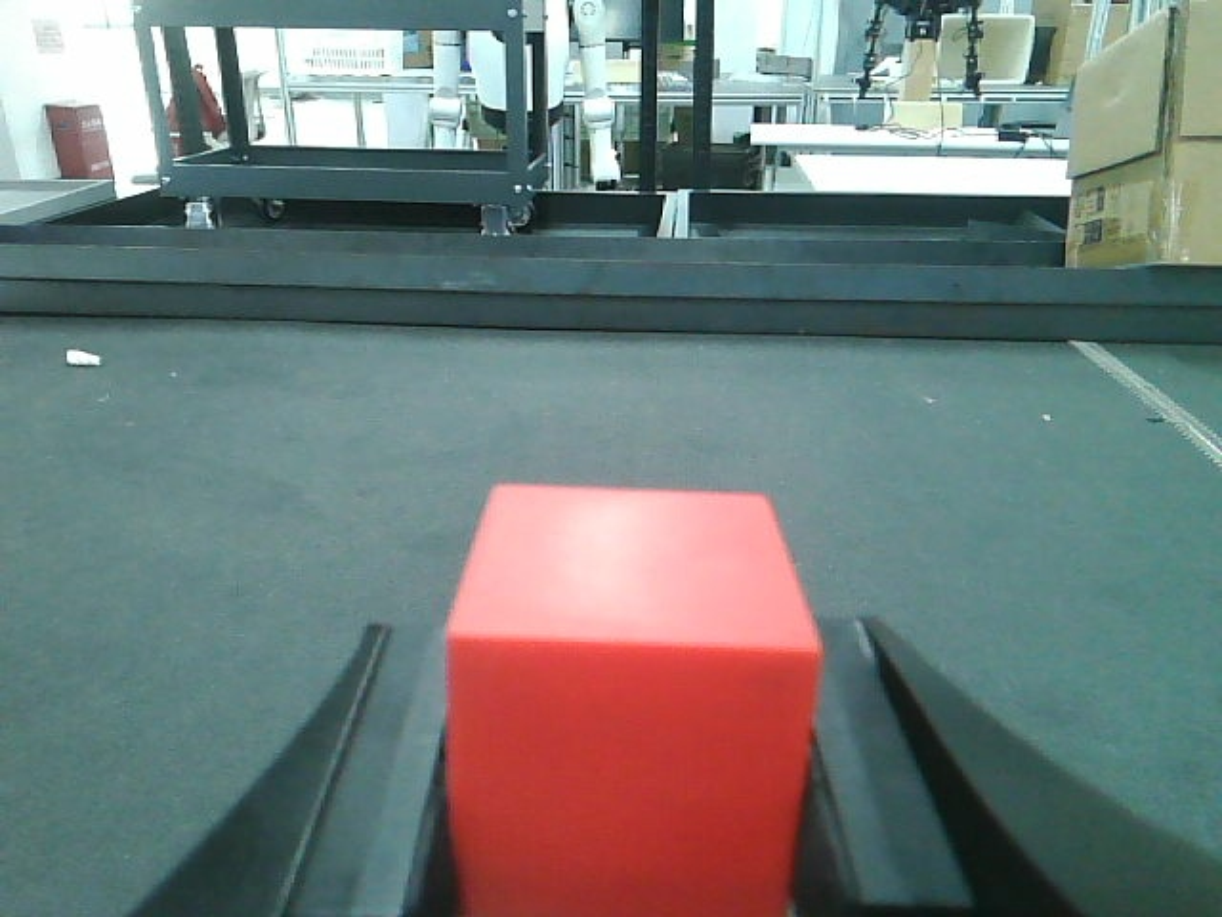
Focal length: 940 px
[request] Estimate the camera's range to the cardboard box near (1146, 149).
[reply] 90.8 cm
